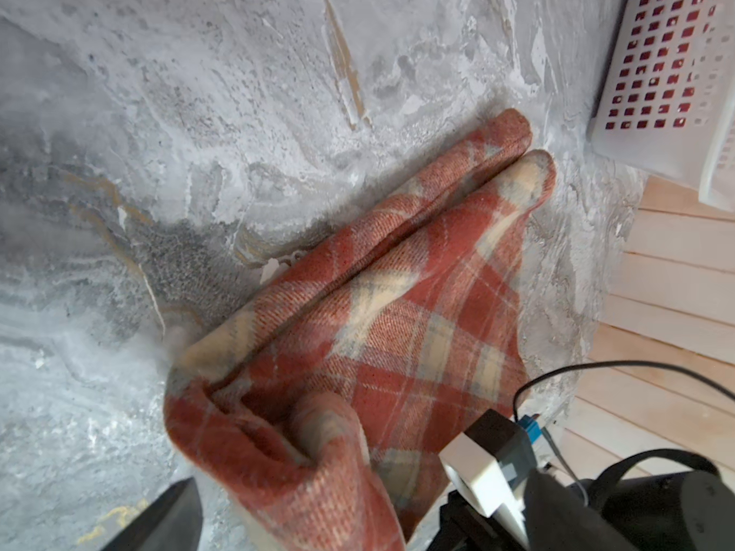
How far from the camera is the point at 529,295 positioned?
37.7cm

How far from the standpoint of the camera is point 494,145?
9.02 inches

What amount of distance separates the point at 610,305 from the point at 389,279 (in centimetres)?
59.1

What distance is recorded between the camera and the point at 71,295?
0.401 feet

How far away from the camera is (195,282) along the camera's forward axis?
0.149 meters

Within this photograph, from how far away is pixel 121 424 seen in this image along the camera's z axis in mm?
143

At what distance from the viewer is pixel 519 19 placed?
0.246 meters

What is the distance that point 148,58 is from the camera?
120mm

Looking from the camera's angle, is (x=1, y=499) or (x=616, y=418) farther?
(x=616, y=418)

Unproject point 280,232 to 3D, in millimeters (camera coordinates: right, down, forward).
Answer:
(-40, -19, 169)

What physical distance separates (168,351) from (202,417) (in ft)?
0.106

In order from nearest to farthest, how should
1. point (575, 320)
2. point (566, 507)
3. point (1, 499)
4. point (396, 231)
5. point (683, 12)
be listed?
1. point (566, 507)
2. point (1, 499)
3. point (396, 231)
4. point (683, 12)
5. point (575, 320)

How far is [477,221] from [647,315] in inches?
21.35

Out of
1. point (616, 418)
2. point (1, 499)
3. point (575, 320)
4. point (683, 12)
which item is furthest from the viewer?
point (616, 418)

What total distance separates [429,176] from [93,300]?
0.542 feet

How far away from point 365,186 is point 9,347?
0.506 feet

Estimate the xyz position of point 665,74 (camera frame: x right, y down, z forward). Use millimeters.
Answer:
(239, -151, 301)

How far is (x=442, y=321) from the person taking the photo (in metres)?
0.259

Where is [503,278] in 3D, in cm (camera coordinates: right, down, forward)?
(11.2, 0.3, 30.1)

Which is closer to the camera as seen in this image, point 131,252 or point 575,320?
point 131,252

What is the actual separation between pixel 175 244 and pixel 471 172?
0.551ft

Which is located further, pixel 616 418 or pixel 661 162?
pixel 616 418

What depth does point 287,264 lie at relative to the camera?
17.6cm
